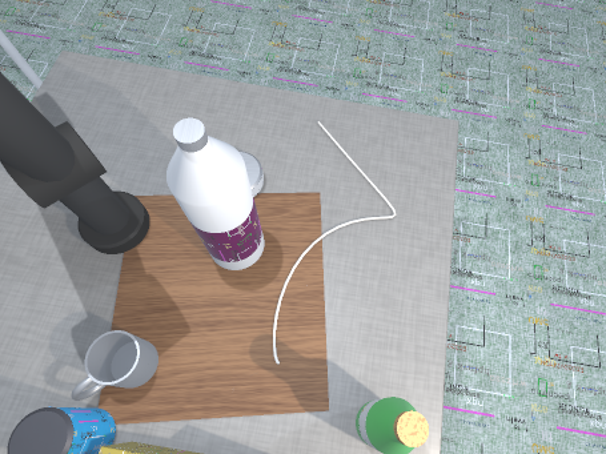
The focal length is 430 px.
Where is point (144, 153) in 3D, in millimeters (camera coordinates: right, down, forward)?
(-278, -131, 785)

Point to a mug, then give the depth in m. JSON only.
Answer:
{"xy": [116, 362], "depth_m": 0.640}

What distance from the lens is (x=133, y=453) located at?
0.513 metres

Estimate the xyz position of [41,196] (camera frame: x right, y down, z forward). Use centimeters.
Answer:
(-29.9, -3.6, 52.5)

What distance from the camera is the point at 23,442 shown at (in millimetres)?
496

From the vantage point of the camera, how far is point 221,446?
1.968ft

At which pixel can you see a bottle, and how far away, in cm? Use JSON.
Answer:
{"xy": [215, 196], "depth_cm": 47.5}

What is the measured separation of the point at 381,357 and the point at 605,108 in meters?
1.579

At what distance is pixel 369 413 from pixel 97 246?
0.466 m

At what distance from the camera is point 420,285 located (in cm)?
68.1

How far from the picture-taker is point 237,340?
652 millimetres

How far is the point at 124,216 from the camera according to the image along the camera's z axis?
679 millimetres

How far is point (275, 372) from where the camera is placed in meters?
0.633

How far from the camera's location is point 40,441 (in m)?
0.496

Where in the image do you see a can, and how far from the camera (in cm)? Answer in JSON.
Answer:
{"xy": [59, 440], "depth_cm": 49.6}

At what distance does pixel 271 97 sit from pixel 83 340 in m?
0.517
